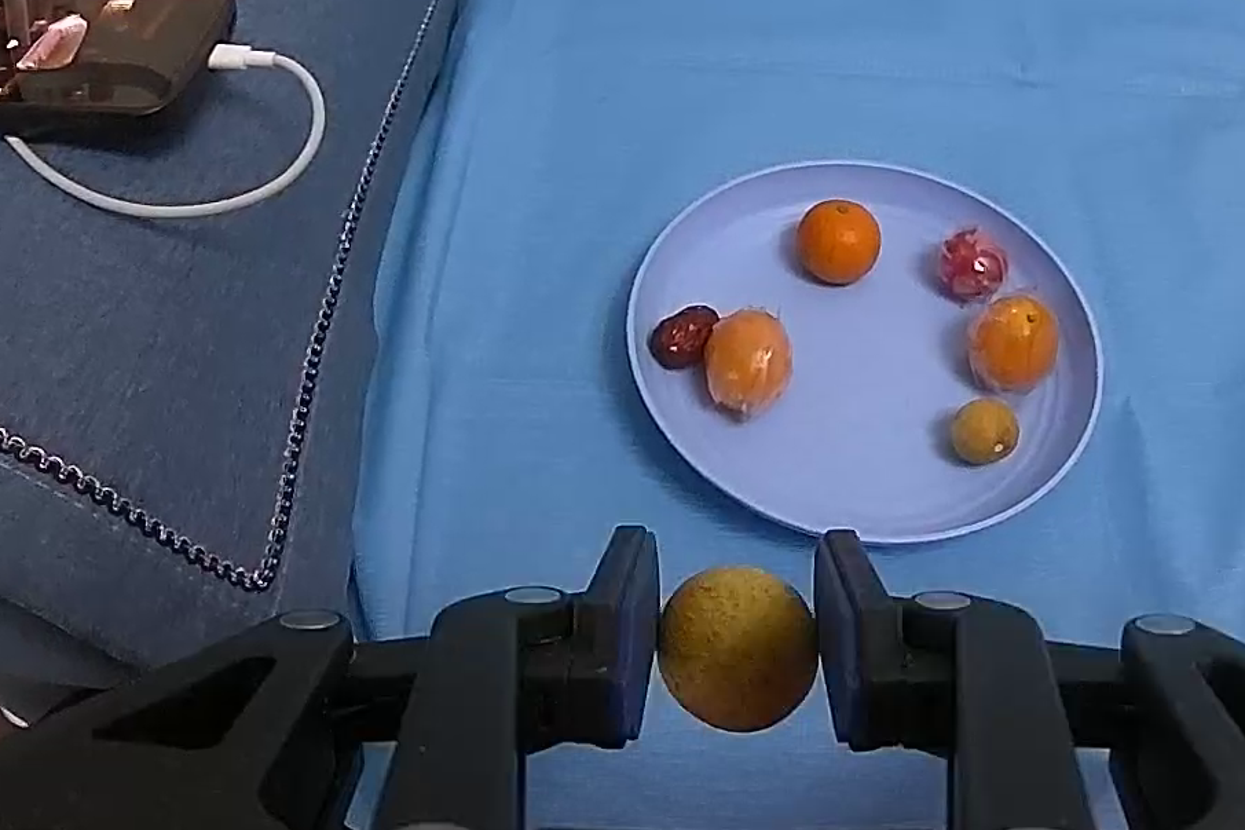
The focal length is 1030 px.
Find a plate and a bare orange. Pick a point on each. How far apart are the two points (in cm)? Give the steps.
Plate: at (865, 487), depth ≈ 39.5 cm
Bare orange: at (838, 242), depth ≈ 44.9 cm
Difference in the image plane ≈ 9.9 cm
Depth difference = 44.9 − 39.5 = 5.4 cm
Distance = √(difference in the image plane² + depth difference²) = √(9.9² + 5.4²) = 11.3 cm
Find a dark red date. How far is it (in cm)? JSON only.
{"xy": [684, 339], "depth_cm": 41.3}
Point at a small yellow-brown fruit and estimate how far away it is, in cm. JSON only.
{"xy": [987, 432], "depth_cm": 39.3}
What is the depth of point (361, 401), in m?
0.390
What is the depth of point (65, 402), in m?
0.242
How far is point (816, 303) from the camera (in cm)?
45.2
